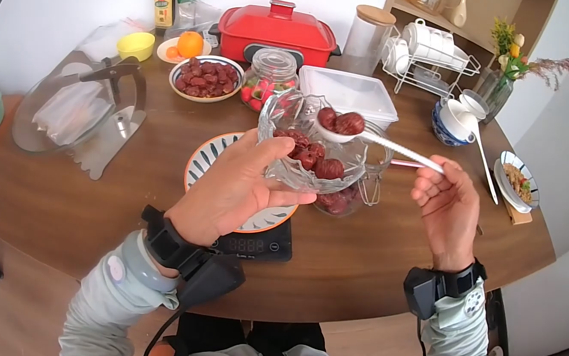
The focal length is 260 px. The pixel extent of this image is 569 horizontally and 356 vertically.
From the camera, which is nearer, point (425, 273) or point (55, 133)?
point (425, 273)

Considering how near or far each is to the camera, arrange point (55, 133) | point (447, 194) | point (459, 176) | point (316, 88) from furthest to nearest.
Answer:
point (316, 88)
point (55, 133)
point (447, 194)
point (459, 176)

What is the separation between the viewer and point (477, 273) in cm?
22.9

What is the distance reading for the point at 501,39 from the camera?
562 millimetres

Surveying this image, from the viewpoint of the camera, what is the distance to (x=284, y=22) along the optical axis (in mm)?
590

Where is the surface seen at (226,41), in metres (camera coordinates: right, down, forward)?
(-0.149, -0.343, 0.594)

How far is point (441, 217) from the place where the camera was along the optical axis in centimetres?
26.5

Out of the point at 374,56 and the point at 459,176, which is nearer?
the point at 459,176

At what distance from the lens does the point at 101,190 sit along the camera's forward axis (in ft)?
1.236

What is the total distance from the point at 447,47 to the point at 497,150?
1.448 ft

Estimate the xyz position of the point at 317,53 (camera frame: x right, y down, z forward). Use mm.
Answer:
(88, -321, 626)

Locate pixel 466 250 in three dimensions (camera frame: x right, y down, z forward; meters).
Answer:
(0.196, 0.084, 0.228)

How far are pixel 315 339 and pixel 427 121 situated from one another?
0.662 m

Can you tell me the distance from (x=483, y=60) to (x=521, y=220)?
2.299ft

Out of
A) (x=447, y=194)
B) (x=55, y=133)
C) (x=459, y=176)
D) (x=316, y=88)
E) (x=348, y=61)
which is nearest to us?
(x=459, y=176)

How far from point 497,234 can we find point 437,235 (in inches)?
18.44

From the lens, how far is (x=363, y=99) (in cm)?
64.6

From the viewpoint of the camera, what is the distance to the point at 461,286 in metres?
0.229

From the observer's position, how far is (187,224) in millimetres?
210

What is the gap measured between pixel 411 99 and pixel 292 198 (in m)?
0.652

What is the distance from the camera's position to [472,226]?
0.742 feet

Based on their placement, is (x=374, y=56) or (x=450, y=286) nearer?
(x=450, y=286)

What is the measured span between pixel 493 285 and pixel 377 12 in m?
0.739
